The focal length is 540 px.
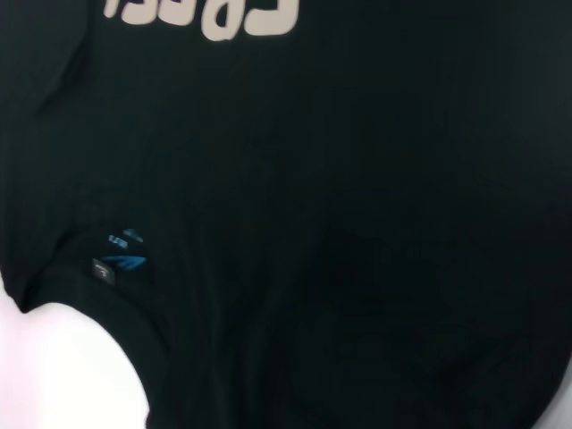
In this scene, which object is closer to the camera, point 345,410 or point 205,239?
point 345,410

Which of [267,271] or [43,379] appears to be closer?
[267,271]

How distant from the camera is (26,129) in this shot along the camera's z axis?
1.370 feet

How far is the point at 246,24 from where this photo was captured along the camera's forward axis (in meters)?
0.300

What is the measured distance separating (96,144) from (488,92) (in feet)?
0.837

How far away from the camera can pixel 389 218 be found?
23.1 cm

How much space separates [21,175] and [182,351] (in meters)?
0.219

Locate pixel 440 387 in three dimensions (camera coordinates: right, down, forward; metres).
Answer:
(0.058, 0.066, 0.211)

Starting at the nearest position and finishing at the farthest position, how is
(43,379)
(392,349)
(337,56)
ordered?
(392,349) < (337,56) < (43,379)

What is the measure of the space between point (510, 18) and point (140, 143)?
0.219 meters

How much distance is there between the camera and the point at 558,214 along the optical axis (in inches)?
7.67

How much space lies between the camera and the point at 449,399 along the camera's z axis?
0.209m

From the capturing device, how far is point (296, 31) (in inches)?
10.96

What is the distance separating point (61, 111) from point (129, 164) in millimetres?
95

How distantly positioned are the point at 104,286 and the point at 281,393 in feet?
0.464

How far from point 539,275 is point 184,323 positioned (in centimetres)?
17.5

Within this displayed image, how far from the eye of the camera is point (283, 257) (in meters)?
0.258

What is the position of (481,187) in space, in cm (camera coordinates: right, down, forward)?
(7.4, -1.1, 21.1)

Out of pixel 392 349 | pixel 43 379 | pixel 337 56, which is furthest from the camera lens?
pixel 43 379

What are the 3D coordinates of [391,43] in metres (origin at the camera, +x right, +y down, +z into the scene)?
(0.045, -0.078, 0.245)

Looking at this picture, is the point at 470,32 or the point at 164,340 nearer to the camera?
the point at 470,32

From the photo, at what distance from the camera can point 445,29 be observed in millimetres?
230

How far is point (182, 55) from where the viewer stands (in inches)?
12.88
